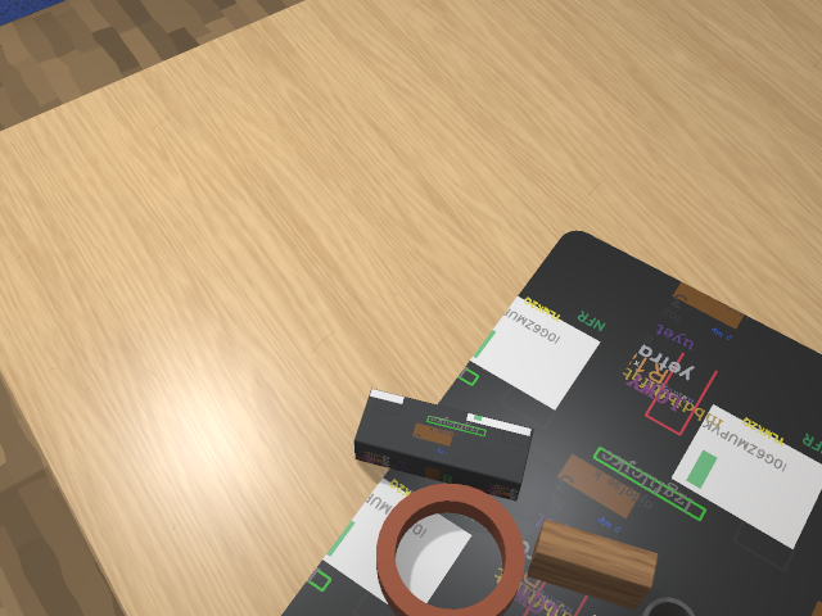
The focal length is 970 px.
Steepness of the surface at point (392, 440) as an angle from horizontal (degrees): 0°
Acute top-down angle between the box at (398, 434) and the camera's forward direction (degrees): 76°
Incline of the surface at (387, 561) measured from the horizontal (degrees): 0°
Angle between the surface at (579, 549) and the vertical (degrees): 90°
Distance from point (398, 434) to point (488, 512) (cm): 8.4 centimetres
